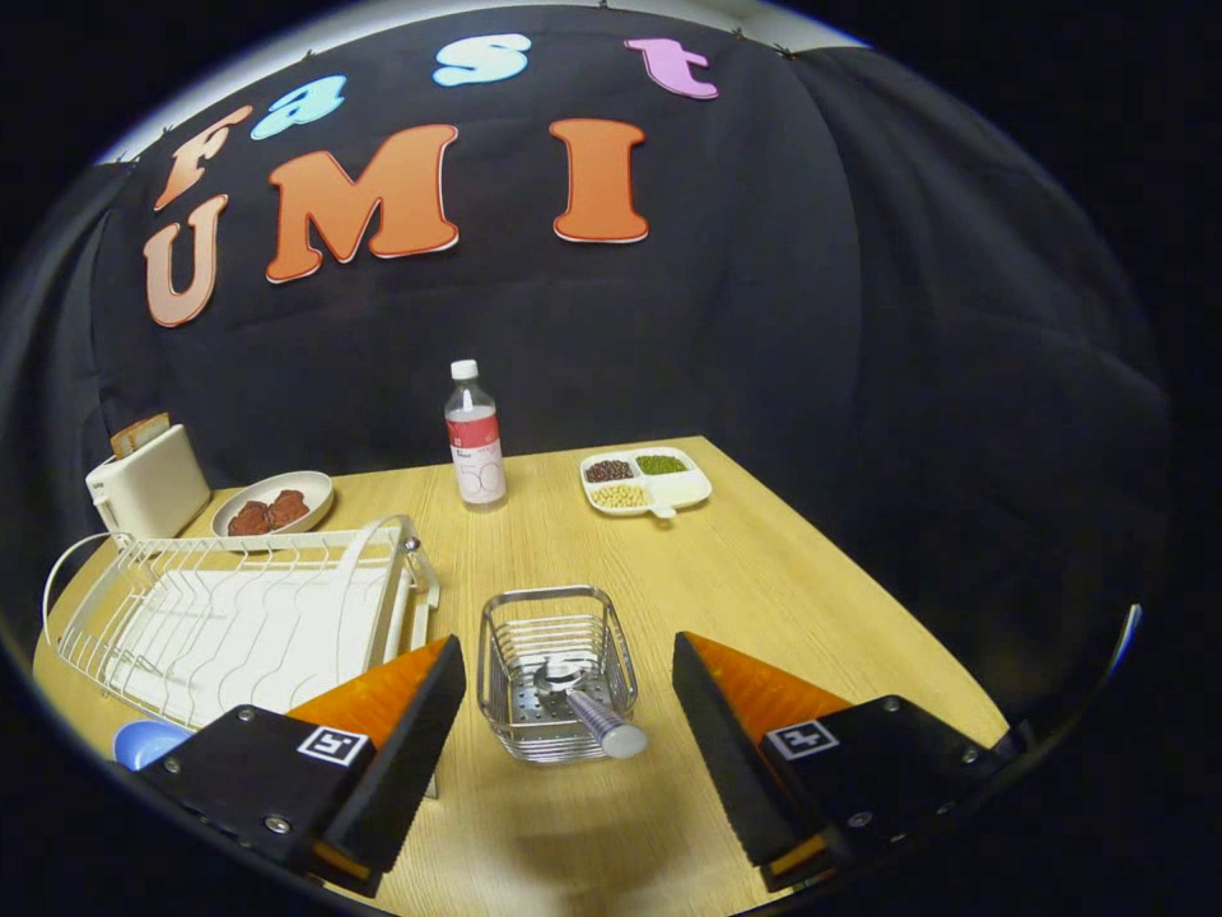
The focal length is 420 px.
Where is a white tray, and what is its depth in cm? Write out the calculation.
Location: (647, 482)
Opposite edges: (583, 490), (707, 478)
Size in pixels = √((707 − 583)² + (490 − 478)²) = 125 px
Real size ≈ 15.0 cm
Distance = focal length × real size ÷ size in pixels = 420 × 15.0 ÷ 125 = 50.4 cm
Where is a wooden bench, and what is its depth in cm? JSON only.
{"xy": [756, 597], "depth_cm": 30.8}
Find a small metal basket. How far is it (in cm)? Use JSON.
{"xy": [558, 671], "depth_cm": 24.3}
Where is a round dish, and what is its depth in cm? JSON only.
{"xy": [275, 504], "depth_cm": 47.7}
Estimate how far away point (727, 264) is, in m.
0.58
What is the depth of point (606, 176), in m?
0.49
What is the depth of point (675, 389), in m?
0.68
